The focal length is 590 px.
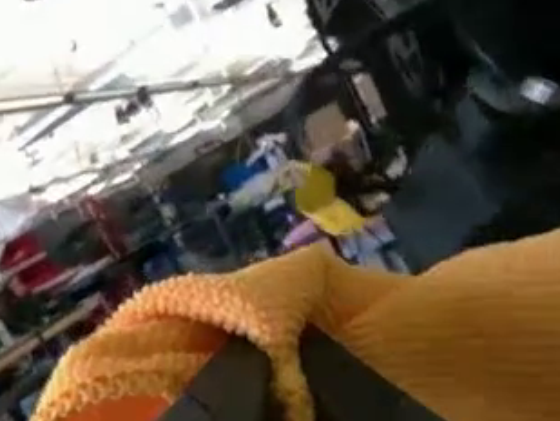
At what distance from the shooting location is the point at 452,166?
0.580ft

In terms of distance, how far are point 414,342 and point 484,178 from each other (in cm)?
7.4

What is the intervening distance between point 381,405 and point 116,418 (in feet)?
0.136

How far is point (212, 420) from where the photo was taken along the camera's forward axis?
0.066 meters

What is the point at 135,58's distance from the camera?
473.7cm

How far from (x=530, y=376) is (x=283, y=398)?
2.03 inches

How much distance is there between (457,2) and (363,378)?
17.0 centimetres

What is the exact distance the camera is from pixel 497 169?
16.8cm

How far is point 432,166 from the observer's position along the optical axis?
0.600ft

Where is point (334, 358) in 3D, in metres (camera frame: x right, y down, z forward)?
(0.008, 0.022, 0.086)

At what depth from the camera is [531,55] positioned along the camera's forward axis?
20.9 cm

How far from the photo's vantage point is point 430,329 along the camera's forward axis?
4.38 inches

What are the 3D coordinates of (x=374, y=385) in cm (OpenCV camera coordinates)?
(1.2, 2.3, 7.7)

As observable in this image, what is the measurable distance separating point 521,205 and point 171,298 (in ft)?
0.382

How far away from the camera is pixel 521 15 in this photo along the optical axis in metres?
0.202

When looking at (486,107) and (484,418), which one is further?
(486,107)

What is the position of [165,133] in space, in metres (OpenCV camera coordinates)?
(-0.971, -0.647, 4.949)

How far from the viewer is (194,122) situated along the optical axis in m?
4.984

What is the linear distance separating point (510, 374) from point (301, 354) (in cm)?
4.3
